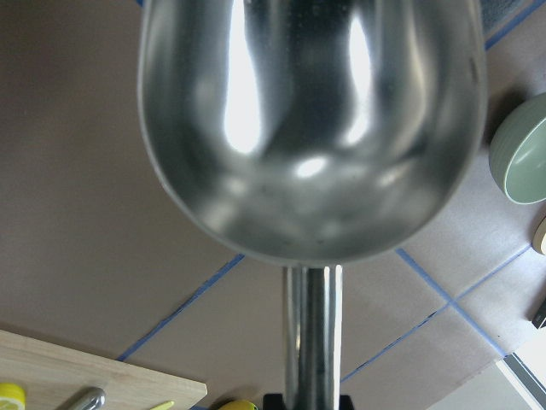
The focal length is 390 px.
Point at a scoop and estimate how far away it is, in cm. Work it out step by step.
Position in the image: (311, 127)
Endpoints: (153, 162), (467, 162)
Apparent size = 467 − 153 = 314 px
True size ≈ 10.8 cm
Distance from the camera = focal length × true size / apparent size = 390 × 10.8 / 314 = 13.4 cm
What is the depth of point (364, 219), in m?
0.125
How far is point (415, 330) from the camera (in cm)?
69.1
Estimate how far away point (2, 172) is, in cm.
30.4
